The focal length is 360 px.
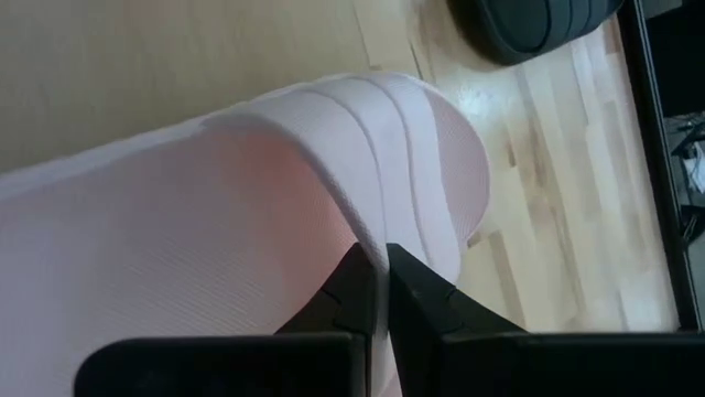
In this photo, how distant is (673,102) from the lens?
2145 millimetres

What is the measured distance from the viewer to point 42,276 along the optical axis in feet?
0.480

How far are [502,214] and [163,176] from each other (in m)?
0.260

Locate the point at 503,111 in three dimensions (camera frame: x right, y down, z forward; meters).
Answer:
(0.135, -0.076, 0.316)

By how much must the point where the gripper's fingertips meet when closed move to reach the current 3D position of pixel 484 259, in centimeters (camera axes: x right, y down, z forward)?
(9.8, 3.2, 18.3)

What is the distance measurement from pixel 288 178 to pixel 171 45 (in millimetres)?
92

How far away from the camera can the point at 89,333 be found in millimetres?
150

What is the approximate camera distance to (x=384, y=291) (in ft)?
0.299

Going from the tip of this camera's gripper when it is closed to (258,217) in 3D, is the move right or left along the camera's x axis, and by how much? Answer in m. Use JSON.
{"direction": "left", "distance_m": 0.054}

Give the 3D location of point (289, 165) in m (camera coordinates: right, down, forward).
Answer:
(-0.027, -0.014, 0.158)

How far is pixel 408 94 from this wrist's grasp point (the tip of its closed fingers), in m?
0.077

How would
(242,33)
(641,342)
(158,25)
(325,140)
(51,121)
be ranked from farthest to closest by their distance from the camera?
(242,33) > (158,25) > (51,121) > (325,140) > (641,342)

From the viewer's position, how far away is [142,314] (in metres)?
0.156

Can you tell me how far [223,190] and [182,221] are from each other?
2.3 cm

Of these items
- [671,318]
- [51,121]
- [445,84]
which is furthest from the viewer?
[671,318]

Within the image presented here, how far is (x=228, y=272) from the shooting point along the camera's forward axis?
0.543 ft

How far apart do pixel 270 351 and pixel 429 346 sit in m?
0.039

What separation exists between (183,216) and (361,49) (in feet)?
0.509

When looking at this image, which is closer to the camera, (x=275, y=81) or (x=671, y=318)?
(x=275, y=81)

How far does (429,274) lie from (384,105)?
0.251 feet

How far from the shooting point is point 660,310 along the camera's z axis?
472 mm

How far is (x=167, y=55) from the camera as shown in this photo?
17.6 cm

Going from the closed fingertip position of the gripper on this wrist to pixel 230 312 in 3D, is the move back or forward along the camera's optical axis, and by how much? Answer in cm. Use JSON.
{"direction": "forward", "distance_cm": 5.3}

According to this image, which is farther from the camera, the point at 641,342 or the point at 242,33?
the point at 242,33

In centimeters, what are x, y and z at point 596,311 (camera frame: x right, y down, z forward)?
(26.7, 12.4, 38.7)

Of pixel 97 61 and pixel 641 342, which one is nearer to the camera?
pixel 641 342

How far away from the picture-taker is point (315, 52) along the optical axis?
8.65 inches
